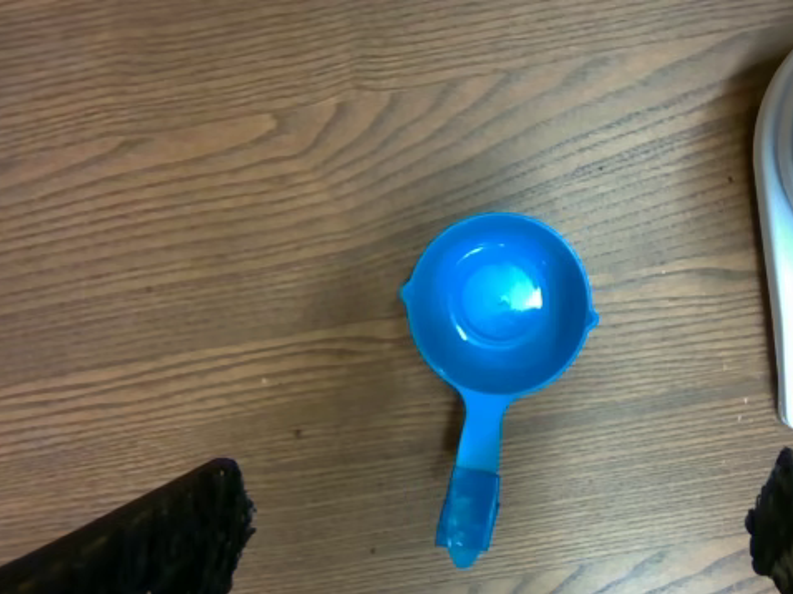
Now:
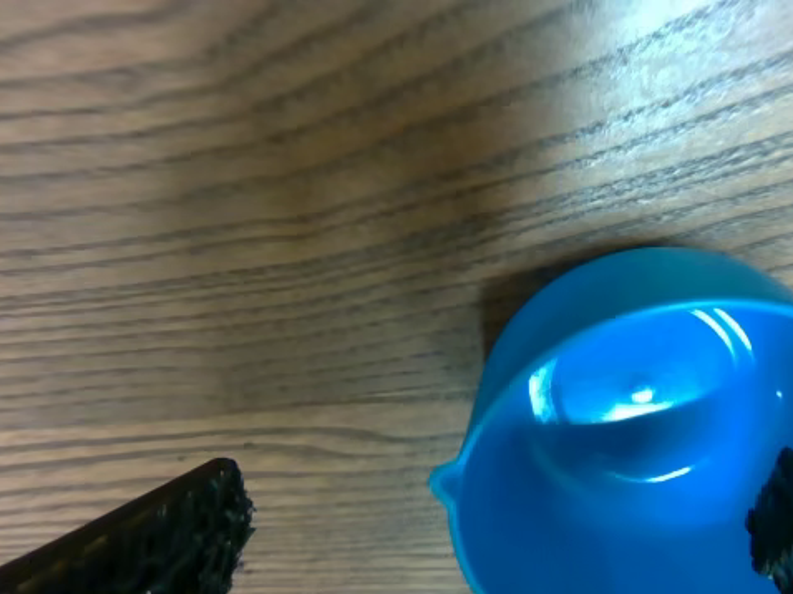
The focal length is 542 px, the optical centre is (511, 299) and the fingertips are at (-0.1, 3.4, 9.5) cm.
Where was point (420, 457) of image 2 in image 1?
[397, 350]
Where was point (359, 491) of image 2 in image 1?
[365, 375]
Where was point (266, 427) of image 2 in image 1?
[320, 338]
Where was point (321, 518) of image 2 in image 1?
[345, 394]
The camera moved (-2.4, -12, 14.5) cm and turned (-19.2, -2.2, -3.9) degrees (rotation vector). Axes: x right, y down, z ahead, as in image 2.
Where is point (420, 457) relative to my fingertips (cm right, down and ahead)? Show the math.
Match in image 1: (397, 350)
Lens distortion: small
Without the rotation = (397, 350) rotated by (19.2, 2.2, 3.9) degrees = (419, 159)
Shift in y = 159 - 457 = -298 px
Pixels from centre = 159 - 299 = -140 px
Depth = (focal length * move down - pixels from centre * move ahead) / shift = (542 * (-12) - (-140) * 14.5) / (-298) = (-6504 - (-2030)) / (-298) = -4474 / (-298) = 15.0 cm
Right of the camera = (x - centre x) * depth / focal length = (420 - 511) * 15.0 / 542 = -2.5 cm
Down from the camera = (y - centre y) * depth / focal length = (457 - 299) * 15.0 / 542 = 4.4 cm
From the fingertips = (right, down, depth) - fingertips = (-2.5, 4.4, 15.0) - (-0.1, 3.4, 9.5) = (-2.4, 1.0, 5.5) cm
Would closing now pinch that exact spot? no
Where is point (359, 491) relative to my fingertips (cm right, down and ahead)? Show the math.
Match in image 1: (365, 375)
Lens distortion: small
Without the rotation = (365, 375) rotated by (19.2, 2.2, 3.9) degrees = (387, 182)
Shift in y = 182 - 491 = -309 px
Pixels from centre = 182 - 299 = -117 px
Depth = (focal length * move down - pixels from centre * move ahead) / shift = (542 * (-12) - (-117) * 14.5) / (-309) = (-6504 - (-1696.5)) / (-309) = -4807.5 / (-309) = 15.6 cm
Right of the camera = (x - centre x) * depth / focal length = (359 - 511) * 15.6 / 542 = -4.4 cm
Down from the camera = (y - centre y) * depth / focal length = (491 - 299) * 15.6 / 542 = 5.5 cm
From the fingertips = (right, down, depth) - fingertips = (-4.4, 5.5, 15.6) - (-0.1, 3.4, 9.5) = (-4.3, 2.1, 6.1) cm
Would closing now pinch that exact spot? no
